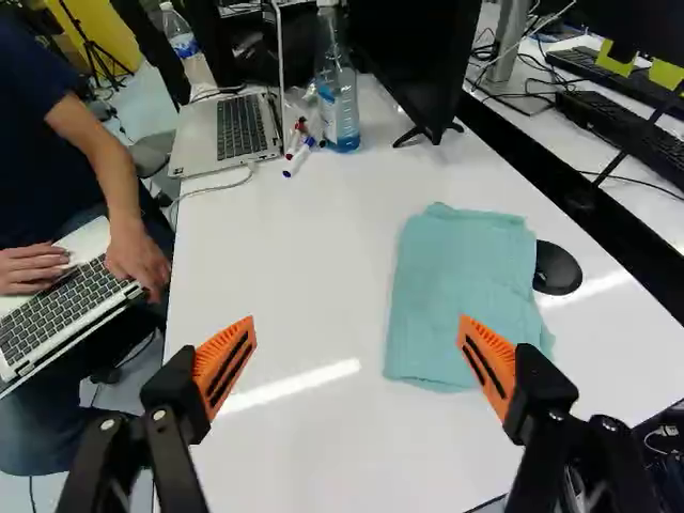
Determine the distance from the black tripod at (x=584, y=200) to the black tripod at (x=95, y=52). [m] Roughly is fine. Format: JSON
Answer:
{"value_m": 4.55}
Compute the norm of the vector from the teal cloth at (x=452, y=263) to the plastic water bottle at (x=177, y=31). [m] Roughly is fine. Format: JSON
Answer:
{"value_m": 0.83}
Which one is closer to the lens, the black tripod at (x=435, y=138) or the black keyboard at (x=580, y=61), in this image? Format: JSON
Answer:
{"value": "black tripod"}
